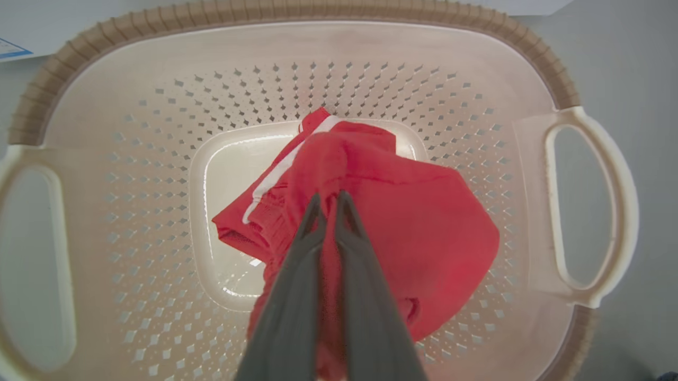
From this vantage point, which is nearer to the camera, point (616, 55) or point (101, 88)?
point (101, 88)

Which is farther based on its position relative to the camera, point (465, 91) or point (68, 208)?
point (465, 91)

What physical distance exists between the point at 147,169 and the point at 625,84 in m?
0.55

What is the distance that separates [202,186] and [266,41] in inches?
6.02

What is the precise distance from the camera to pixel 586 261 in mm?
311

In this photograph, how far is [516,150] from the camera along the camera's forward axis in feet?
0.67

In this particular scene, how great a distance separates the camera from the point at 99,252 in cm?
14.6

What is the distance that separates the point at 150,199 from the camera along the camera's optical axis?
0.619ft

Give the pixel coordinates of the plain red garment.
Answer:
[434,221]

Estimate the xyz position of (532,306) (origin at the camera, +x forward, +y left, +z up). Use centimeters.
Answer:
(18.7, -14.3, -9.0)

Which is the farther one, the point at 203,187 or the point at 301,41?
the point at 203,187

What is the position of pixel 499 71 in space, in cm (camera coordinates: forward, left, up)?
(17.7, -11.2, 7.8)

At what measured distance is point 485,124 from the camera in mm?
221

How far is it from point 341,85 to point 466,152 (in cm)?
13.8

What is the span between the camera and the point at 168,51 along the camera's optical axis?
146 mm

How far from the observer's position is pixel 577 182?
0.32 meters

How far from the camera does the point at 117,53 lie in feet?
0.44

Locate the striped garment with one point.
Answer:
(254, 207)

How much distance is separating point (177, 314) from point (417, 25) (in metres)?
0.26
